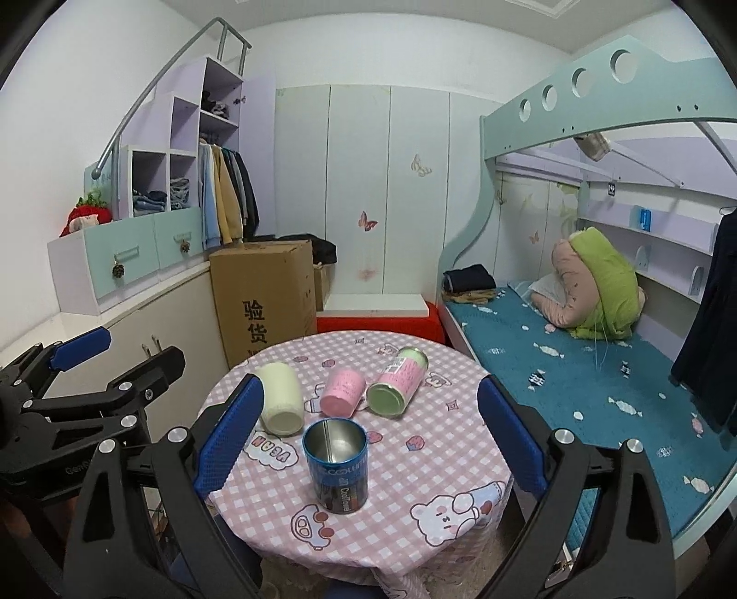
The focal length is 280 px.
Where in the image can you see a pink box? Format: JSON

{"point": null}

From this vantage point, how far off is the blue cup? Measure in mm. No need to be exact. Format: JSON

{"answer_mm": 234}

What's the distance from my viewpoint to the surface at column 518, row 88? Measure in mm. No need to be exact. Format: JSON

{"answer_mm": 1449}

